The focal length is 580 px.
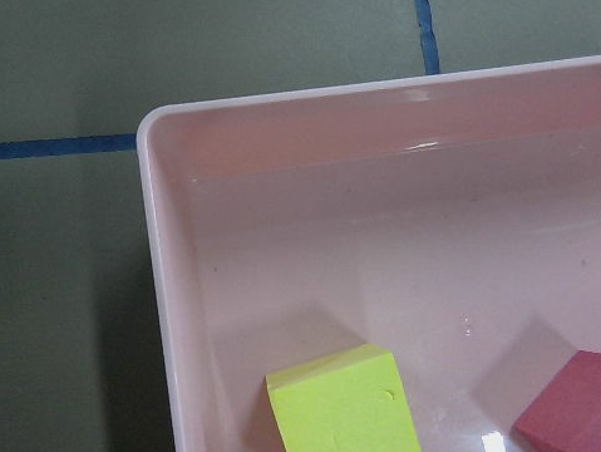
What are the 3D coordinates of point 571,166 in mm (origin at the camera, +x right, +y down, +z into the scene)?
(174, -38, 374)

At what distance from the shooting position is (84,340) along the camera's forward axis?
332 millimetres

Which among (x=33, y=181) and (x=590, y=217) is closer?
(x=33, y=181)

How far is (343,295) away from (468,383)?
0.297ft

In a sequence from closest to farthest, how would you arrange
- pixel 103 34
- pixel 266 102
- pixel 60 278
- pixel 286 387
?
pixel 266 102, pixel 286 387, pixel 60 278, pixel 103 34

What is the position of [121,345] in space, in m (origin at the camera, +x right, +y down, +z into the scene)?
(-0.102, 0.068, 0.333)

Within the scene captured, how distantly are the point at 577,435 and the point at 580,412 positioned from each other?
1.8 centimetres

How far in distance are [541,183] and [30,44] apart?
32.8 cm

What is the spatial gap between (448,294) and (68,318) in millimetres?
223

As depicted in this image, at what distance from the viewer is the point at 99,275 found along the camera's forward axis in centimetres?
33.8

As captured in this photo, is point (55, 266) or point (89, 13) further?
point (89, 13)

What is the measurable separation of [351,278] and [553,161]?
0.152 m

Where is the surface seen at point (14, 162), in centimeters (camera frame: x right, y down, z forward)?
(-16.8, -3.7, 34.2)

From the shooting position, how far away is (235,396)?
1.099 ft

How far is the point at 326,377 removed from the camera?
10.99 inches

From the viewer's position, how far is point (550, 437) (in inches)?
12.08

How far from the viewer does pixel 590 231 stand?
36.9 cm

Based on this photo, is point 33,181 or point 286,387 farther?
point 33,181

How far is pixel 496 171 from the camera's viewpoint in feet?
1.209

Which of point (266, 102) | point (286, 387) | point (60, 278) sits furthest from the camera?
point (60, 278)

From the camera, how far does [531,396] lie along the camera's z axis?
351 millimetres

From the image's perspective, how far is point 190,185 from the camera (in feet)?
1.141

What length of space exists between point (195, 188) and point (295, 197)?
0.198ft
